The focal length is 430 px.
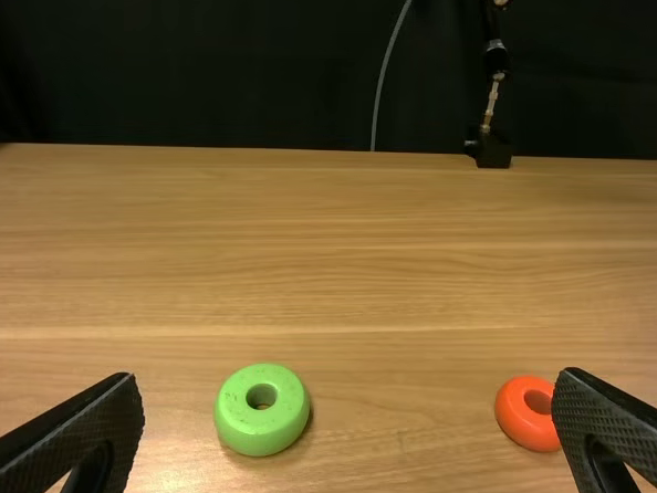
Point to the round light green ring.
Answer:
[260,429]

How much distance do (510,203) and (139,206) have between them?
40.9 centimetres

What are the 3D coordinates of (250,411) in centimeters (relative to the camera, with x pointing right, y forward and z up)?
(-4.1, 23.0, -8.7)

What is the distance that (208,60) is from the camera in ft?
2.052

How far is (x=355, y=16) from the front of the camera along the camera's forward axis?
60.3 cm

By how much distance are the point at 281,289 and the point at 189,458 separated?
14.7cm

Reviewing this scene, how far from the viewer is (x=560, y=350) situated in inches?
11.98

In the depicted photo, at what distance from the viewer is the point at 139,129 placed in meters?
0.676

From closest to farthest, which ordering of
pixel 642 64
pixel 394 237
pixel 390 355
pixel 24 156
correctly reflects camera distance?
1. pixel 390 355
2. pixel 394 237
3. pixel 24 156
4. pixel 642 64

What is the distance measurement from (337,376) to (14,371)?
0.199m

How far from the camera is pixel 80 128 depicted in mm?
669

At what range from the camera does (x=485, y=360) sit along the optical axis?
29.3cm

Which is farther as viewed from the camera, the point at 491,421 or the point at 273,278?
the point at 273,278

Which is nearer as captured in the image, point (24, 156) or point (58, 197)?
point (58, 197)

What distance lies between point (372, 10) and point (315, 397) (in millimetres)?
545

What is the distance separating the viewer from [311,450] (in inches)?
9.23

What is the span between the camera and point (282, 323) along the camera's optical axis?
0.316m

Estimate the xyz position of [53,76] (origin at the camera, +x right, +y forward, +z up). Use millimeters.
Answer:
(-396, 625, 245)
